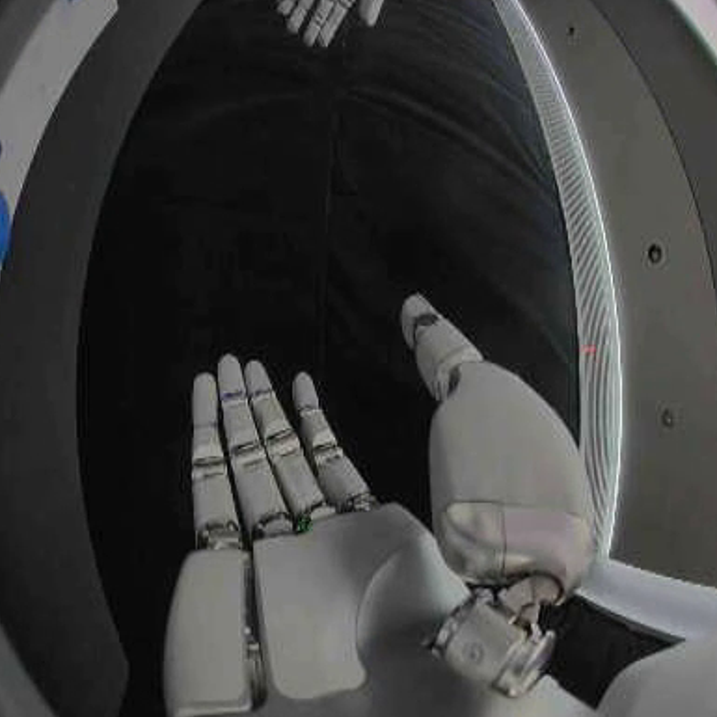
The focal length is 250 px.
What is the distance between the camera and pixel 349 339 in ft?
2.003

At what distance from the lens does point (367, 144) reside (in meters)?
0.697

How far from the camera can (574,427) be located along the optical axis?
893 mm

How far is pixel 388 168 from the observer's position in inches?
27.82

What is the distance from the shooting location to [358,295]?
24.80 inches
